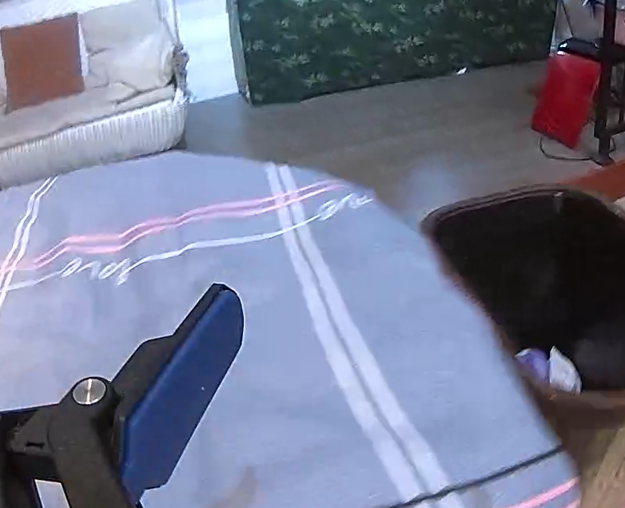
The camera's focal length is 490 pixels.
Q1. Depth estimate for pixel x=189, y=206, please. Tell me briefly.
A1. Maybe 0.47 meters.

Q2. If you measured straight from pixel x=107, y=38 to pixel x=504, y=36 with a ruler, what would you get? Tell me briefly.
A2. ~2.06 meters

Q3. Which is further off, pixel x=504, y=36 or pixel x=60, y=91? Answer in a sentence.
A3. Pixel x=504, y=36 lies farther out.

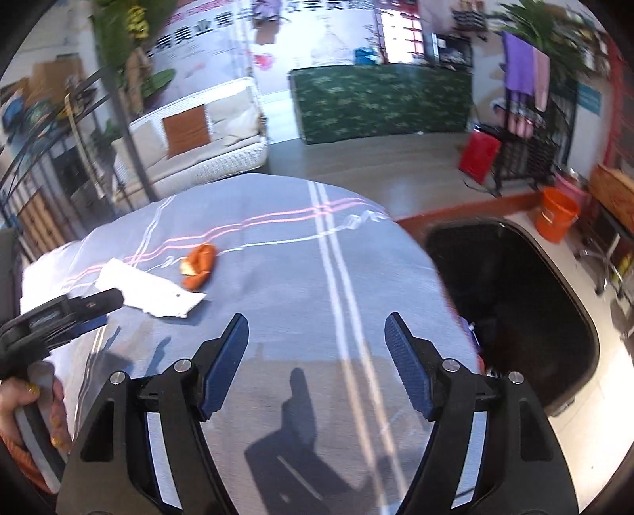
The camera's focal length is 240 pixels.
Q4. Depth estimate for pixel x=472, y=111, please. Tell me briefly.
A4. Maybe 1.91 meters.

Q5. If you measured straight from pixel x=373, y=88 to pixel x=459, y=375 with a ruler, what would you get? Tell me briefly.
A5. ~2.30 meters

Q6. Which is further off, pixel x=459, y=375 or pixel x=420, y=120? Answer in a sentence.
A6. Pixel x=420, y=120 lies farther out.

